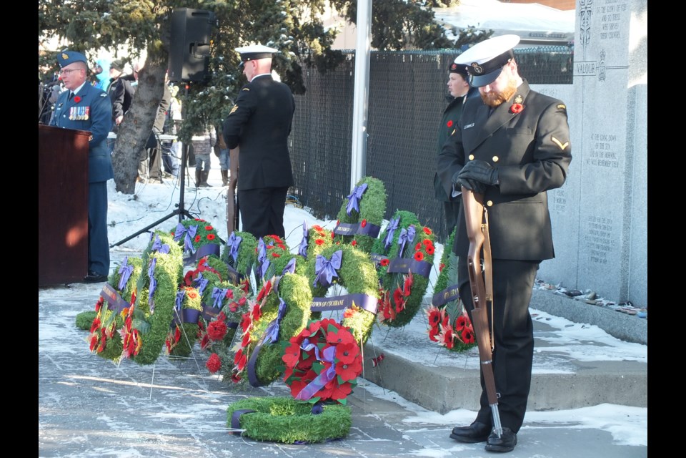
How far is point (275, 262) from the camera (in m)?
10.66
